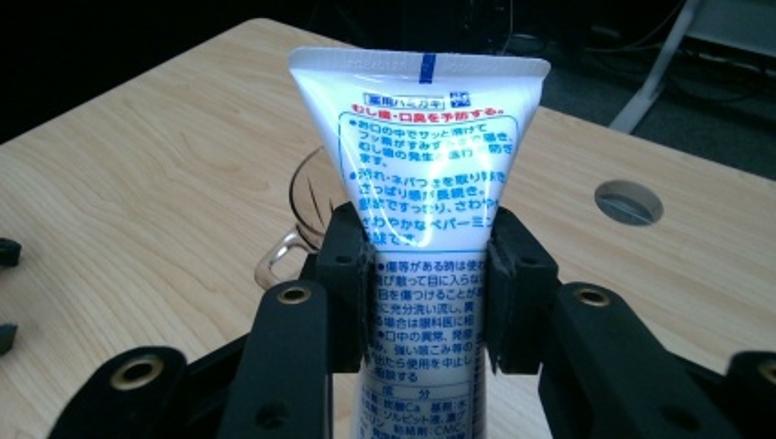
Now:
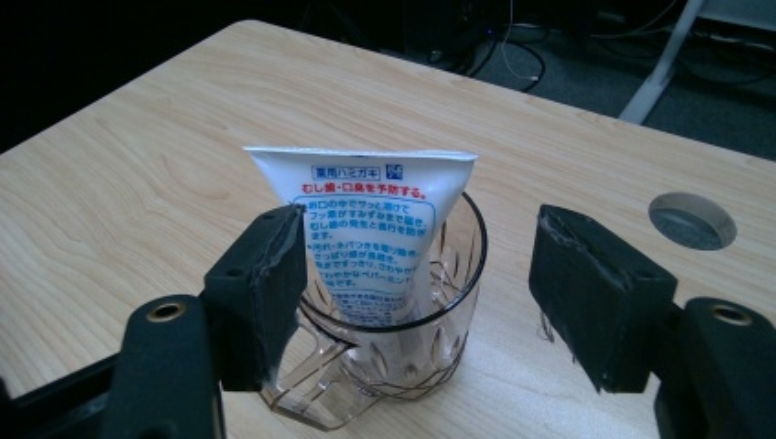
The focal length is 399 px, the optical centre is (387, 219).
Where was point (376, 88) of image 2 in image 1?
hidden
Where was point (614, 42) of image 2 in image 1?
[608, 56]
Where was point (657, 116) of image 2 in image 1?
[645, 127]
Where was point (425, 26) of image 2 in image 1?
[427, 32]
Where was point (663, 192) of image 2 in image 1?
[608, 180]
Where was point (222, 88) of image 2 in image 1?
[236, 78]
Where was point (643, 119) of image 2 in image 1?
[631, 130]
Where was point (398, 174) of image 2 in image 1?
moved
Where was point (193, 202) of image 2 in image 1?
[208, 172]
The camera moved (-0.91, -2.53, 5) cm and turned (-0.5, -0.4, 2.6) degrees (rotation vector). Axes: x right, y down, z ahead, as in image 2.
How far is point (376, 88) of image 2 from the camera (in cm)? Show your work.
Match in image 1: hidden, so can't triangulate
Depth by eye ≈ 39.4 cm
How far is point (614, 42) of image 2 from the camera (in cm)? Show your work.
Match in image 1: (608, 56)
Lens distortion: small
With the camera's turn undone = (608, 56) rotated by (0.5, 0.4, -2.6) degrees = (605, 41)
Shift in x = 605 - 614 = -9 px, too small to triangulate
Depth by eye ≈ 157.8 cm
